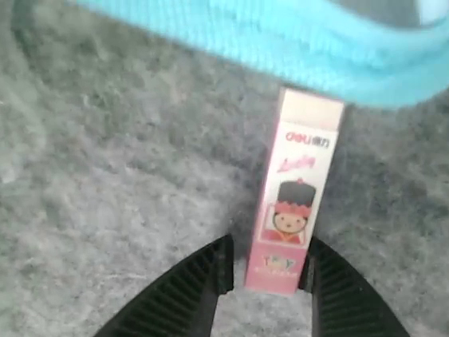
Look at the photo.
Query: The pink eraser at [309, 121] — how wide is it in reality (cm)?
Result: around 1.6 centimeters
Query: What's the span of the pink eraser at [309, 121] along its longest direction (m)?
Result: around 0.060 meters
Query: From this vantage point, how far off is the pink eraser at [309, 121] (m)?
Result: around 0.095 meters
